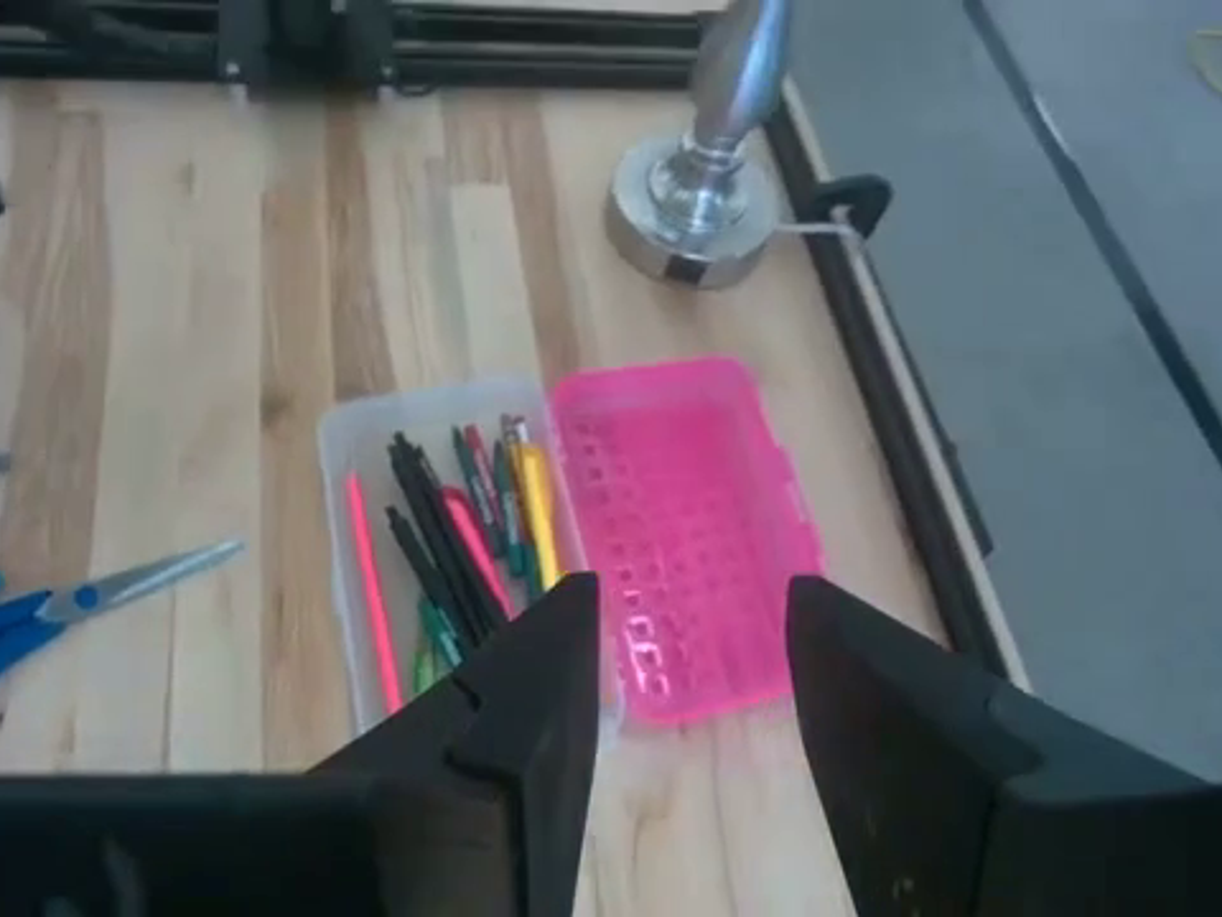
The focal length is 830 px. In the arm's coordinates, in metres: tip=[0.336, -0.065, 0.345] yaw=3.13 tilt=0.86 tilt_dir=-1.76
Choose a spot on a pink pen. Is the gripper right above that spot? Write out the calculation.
Pink pen: pixel (454, 495)
Spot straight below the gripper: (501, 826)
Error right in the picture: about -0.040 m
Error up in the picture: about 0.176 m
Picture right, in the arm's axes = (cos(yaw), sin(yaw)) = (cos(3.13), sin(3.13)) = (-1.000, 0.012)
Picture up, in the arm's axes = (-sin(yaw), cos(yaw)) = (-0.012, -1.000)
Move = error right * picture right + error up * picture up = -0.040 * (-1.000, 0.012) + 0.176 * (-0.012, -1.000) = (0.038, -0.176) m
Target = tip + move = (0.336, -0.065) + (0.038, -0.176) = (0.374, -0.241) m
Distance to move = sqrt(0.038^2 + (-0.176)^2) = 0.180 m
Lined up (within 0.02 m)? 0.180 >= 0.02, so no
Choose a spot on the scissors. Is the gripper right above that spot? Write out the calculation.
Scissors: pixel (8, 627)
Spot straight below the gripper: (501, 826)
Error right in the picture: about -0.254 m
Error up in the picture: about 0.086 m
Picture right, in the arm's axes = (cos(yaw), sin(yaw)) = (cos(3.13), sin(3.13)) = (-1.000, 0.012)
Picture up, in the arm's axes = (-sin(yaw), cos(yaw)) = (-0.012, -1.000)
Move = error right * picture right + error up * picture up = -0.254 * (-1.000, 0.012) + 0.086 * (-0.012, -1.000) = (0.253, -0.089) m
Target = tip + move = (0.336, -0.065) + (0.253, -0.089) = (0.589, -0.154) m
Distance to move = sqrt(0.253^2 + (-0.089)^2) = 0.268 m
Lined up (within 0.02 m)? 0.268 >= 0.02, so no
